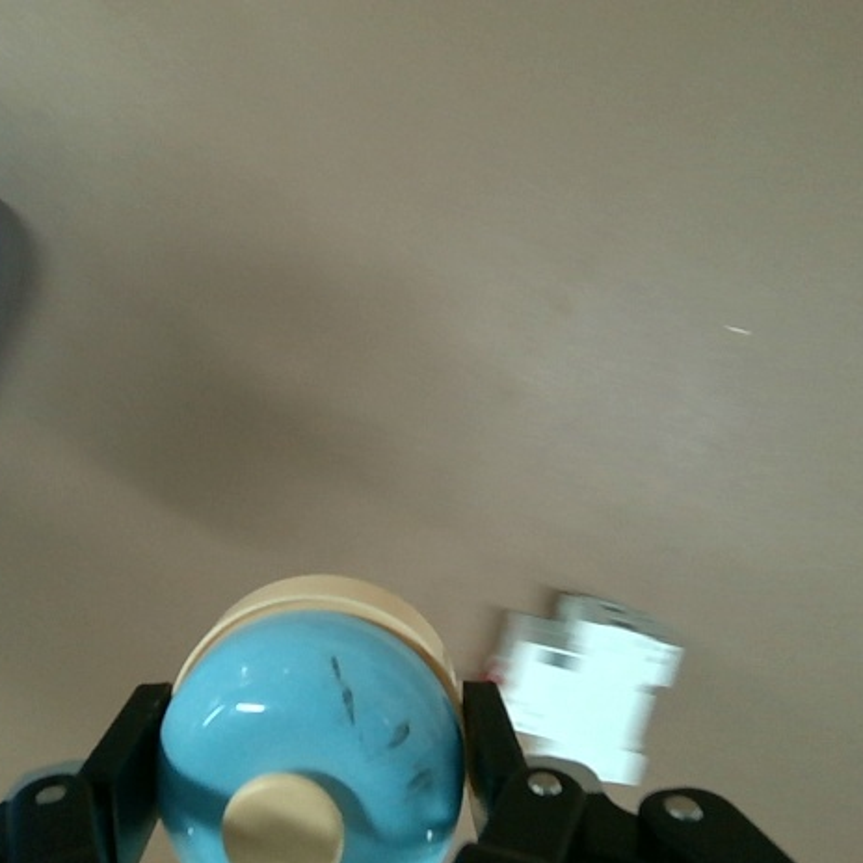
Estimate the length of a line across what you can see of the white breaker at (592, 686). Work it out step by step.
Real size ≈ 7.7 cm
Edge pixels: (492, 652), (651, 706)
Size in the image = √((651 - 492)² + (706 - 652)²) = 168 px
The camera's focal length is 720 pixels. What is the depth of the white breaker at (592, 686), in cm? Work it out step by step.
Depth = focal length · real size / size in the image = 720 · 7.7 / 168 = 33.0 cm
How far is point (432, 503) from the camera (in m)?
0.353
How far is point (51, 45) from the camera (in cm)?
32.5
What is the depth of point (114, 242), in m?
0.340
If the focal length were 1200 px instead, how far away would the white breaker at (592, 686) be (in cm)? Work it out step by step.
Depth = focal length · real size / size in the image = 1200 · 7.7 / 168 = 55.0 cm
